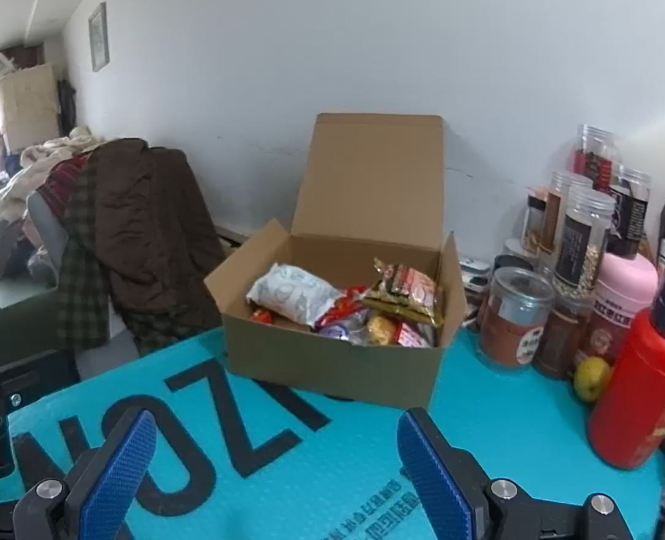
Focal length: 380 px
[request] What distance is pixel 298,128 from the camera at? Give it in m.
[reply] Approx. 0.833 metres.
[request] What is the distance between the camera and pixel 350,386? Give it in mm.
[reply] Approx. 374 millimetres.
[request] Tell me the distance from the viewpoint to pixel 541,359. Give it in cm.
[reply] Approx. 42.1 centimetres.
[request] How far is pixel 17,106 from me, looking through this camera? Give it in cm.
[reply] Approx. 185.7 centimetres.
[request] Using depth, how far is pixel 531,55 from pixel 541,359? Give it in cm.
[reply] Approx. 43.7 centimetres.
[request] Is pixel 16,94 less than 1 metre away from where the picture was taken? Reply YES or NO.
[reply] NO.
